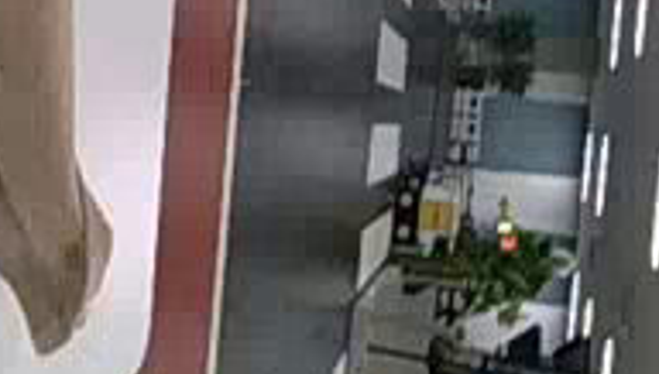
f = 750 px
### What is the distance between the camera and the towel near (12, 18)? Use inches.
12.5

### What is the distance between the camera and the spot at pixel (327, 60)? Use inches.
192.4

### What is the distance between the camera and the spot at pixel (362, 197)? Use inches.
262.5

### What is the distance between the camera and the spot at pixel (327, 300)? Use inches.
223.1

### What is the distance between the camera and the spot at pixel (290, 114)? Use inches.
164.6

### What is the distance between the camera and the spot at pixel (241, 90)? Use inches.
132.6

